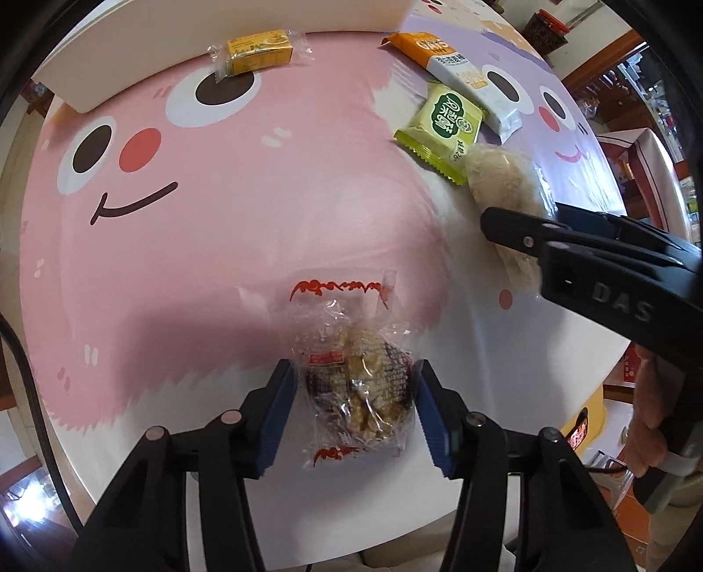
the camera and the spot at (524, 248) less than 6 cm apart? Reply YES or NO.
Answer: NO
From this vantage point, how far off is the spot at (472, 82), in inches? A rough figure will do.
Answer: 5 in
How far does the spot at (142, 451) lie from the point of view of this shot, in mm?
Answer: 52 mm
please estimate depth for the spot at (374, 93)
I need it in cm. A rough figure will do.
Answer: 14 cm
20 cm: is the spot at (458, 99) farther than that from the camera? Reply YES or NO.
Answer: NO
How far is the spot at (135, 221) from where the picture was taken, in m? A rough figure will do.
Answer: 0.11 m
